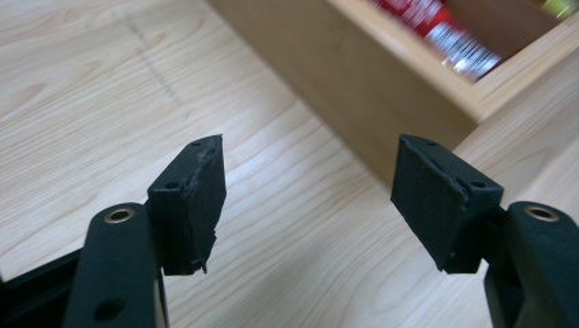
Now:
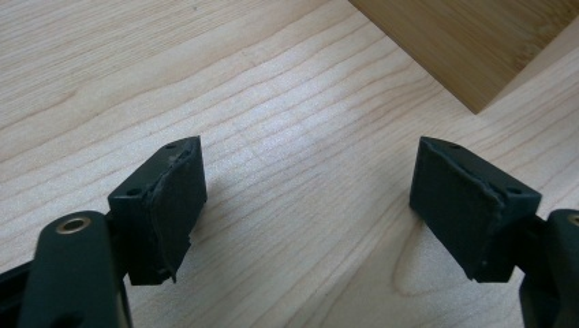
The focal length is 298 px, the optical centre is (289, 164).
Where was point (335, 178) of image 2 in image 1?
[296, 259]
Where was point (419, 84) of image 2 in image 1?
[358, 177]
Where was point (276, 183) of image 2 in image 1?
[253, 265]
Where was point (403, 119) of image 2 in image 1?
[346, 208]
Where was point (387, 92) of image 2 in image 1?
[335, 186]
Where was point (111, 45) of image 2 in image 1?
[122, 151]
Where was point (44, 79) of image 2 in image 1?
[70, 184]
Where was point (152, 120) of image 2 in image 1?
hidden
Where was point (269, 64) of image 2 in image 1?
[246, 165]
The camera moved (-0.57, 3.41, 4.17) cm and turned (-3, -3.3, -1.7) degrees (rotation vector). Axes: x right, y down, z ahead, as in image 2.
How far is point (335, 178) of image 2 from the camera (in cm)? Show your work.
Same point in image 1: (296, 259)
Lens distortion: small
With the camera's turn undone = (296, 259) rotated by (3, 3.3, 1.7) degrees = (310, 243)
Parallax in y = 243 - 178 = 65 px
Pixels from centre = 243 - 164 = 79 px
Depth = (focal length × move down - pixels from centre × move ahead) / parallax = (298 × 3.41 - 79 × 4.17) / 65 = (1016.18 - 329.43) / 65 = 686.75 / 65 = 10.6 cm
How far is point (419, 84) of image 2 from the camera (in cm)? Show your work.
Same point in image 1: (358, 177)
Lens distortion: small
With the camera's turn undone = (358, 177) rotated by (3, 3.3, 1.7) degrees = (376, 164)
Parallax in y = 164 - 84 = 80 px
Pixels from centre = 164 - 164 = 0 px
Depth = (focal length × move down - pixels from centre × move ahead) / parallax = (298 × 3.41 - 0 × 4.17) / 80 = (1016.18 - 0) / 80 = 1016.18 / 80 = 12.7 cm
